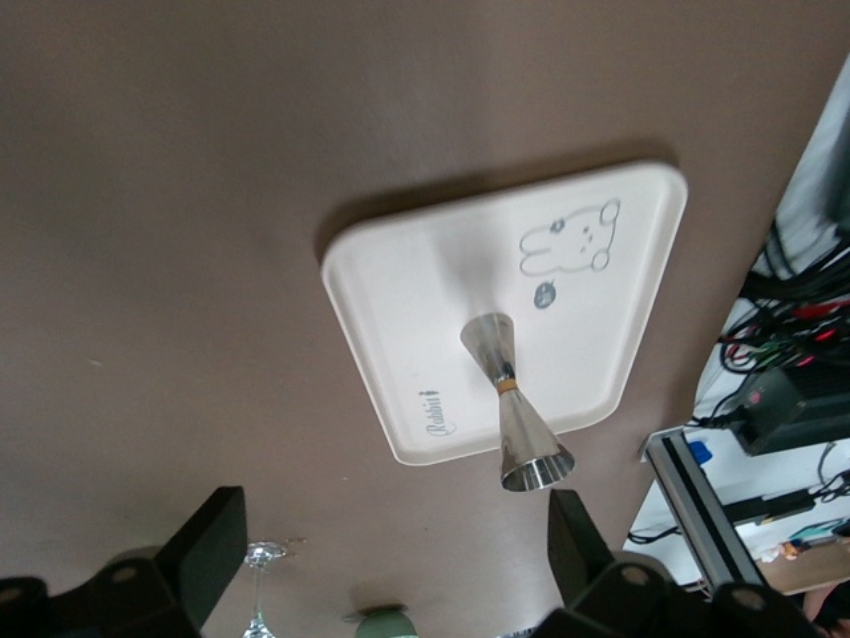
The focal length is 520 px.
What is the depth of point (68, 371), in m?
0.34
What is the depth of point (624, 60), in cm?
24.4
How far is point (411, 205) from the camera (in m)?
0.28
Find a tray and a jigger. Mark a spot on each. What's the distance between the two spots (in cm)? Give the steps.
Tray: at (399, 293), depth ≈ 33.3 cm
Jigger: at (511, 412), depth ≈ 32.8 cm
Gap across the image ≈ 10.5 cm
Depth gap = 33.3 - 32.8 = 0.5 cm
Distance = √(gap across the image² + depth gap²) = √(10.5² + 0.5²) = 10.5 cm
